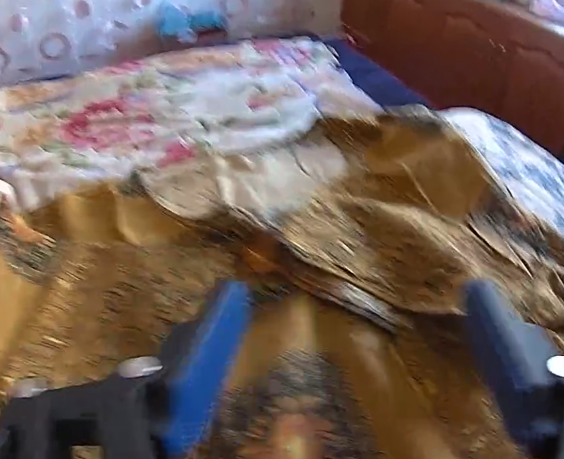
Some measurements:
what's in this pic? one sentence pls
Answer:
A two-fingered gripper with blue pads is held over a crumpled gold and brown patterned fabric, with floral bedding behind it.
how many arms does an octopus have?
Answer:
Eight
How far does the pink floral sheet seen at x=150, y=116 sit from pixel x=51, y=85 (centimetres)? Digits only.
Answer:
45.2
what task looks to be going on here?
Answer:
Handling fabric, possibly folding it
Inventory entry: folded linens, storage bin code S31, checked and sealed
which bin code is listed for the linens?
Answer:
S31
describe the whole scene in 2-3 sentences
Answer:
A large, shiny gold-brown patterned cloth lies rumpled across the foreground, with two dark gripper fingers at the bottom, the left one showing a bright blue pad. Behind it are a white cloth with pink flowers, a dark blue surface and a blue-and-white patterned fabric. A reddish-brown panelled wooden piece is at the upper right, and a pale wall or curtain with circle patterns is at the upper left.
